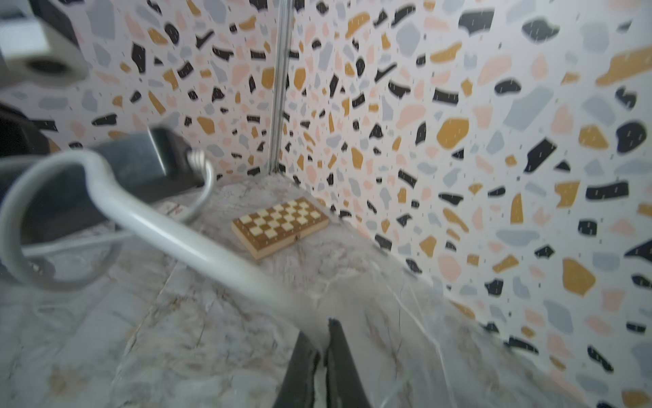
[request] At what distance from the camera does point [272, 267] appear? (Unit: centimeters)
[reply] 51.4
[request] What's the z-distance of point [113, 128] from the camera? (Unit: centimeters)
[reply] 56.8
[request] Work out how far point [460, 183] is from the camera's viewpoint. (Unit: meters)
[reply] 0.496
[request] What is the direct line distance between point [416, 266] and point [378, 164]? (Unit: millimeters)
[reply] 272
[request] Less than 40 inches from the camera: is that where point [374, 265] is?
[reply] Yep.
